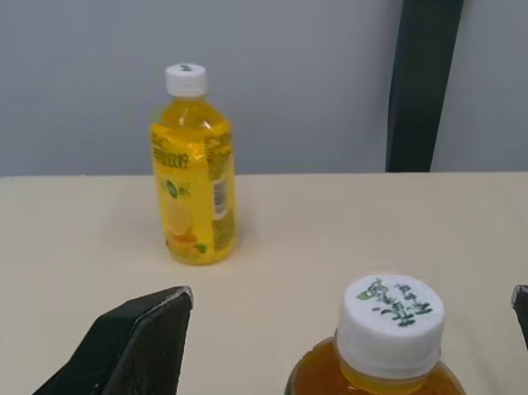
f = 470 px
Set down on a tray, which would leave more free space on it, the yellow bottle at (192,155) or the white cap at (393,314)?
the white cap
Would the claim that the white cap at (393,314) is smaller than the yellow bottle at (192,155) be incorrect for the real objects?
no
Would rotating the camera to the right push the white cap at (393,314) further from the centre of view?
no
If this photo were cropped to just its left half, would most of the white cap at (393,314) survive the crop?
no
